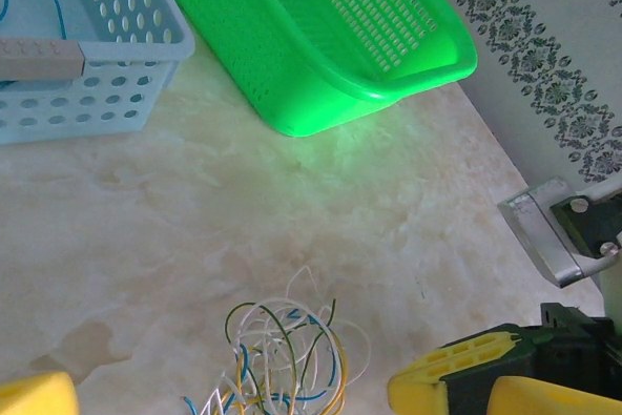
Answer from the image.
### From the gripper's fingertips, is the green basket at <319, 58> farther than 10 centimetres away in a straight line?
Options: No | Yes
Yes

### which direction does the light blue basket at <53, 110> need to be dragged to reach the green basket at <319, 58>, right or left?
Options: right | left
right

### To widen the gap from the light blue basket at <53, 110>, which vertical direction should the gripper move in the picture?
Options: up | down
down

